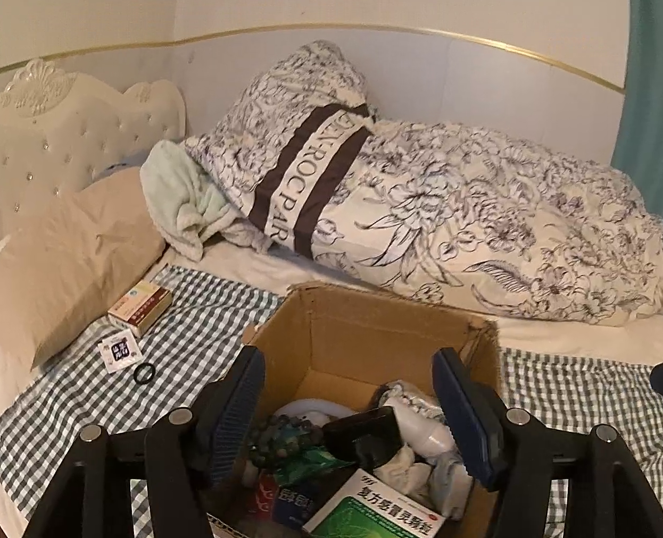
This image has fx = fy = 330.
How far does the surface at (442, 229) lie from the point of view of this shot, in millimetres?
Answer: Somewhere near 536 millimetres.
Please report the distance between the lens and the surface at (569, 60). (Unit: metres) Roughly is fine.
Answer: The depth is 0.77 metres.
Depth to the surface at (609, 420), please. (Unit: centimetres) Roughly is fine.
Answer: It's about 33 centimetres away.
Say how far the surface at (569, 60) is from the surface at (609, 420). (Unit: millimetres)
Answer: Just about 1182 millimetres.
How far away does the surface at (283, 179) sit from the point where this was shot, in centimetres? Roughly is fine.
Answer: 56 centimetres from the camera.
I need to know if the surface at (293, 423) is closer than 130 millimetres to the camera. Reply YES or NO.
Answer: NO
